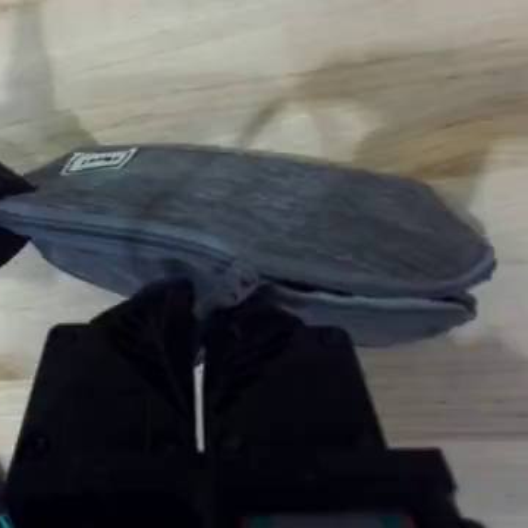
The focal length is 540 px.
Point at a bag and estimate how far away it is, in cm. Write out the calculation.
Position in the image: (305, 220)
Edge pixels: (36, 189), (481, 282)
Span in pixels = sqrt((481 - 36)^2 + (282 - 189)^2) = 455 px
Real span: about 18.9 cm
Depth = focal length * real span / span in pixels = 540 * 18.9 / 455 = 22.4 cm
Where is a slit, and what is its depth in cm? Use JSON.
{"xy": [379, 294], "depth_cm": 19.4}
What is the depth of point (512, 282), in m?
0.26
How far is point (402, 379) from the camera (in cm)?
28.4
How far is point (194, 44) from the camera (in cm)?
29.1
